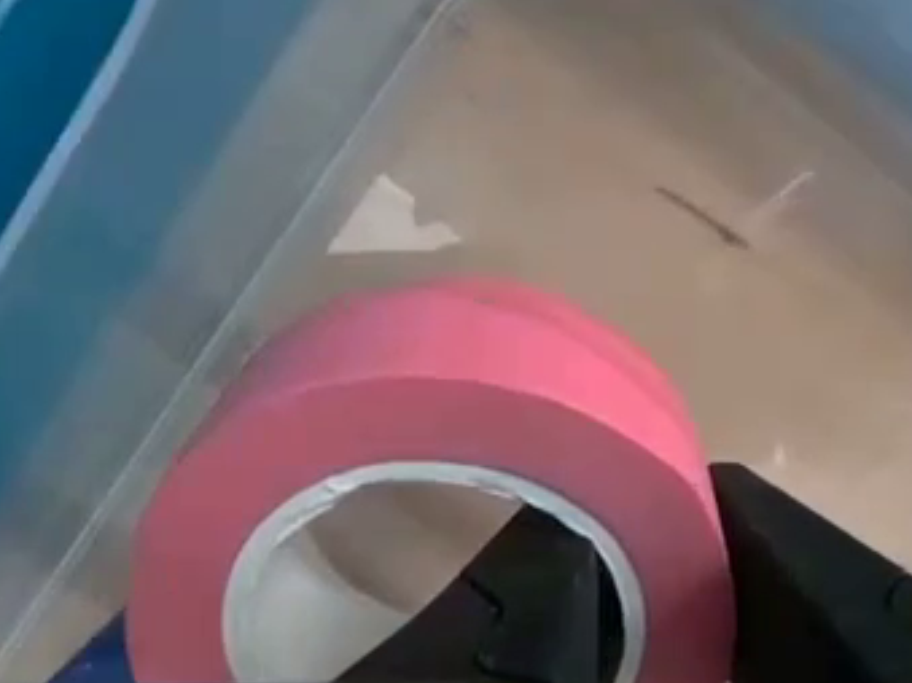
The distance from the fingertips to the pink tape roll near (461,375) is 3.9 centimetres.
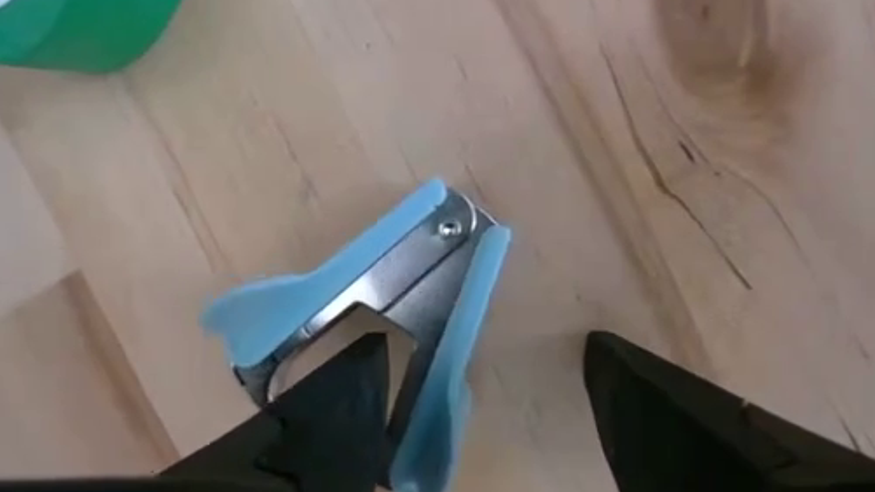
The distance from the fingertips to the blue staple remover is 2.4 centimetres.
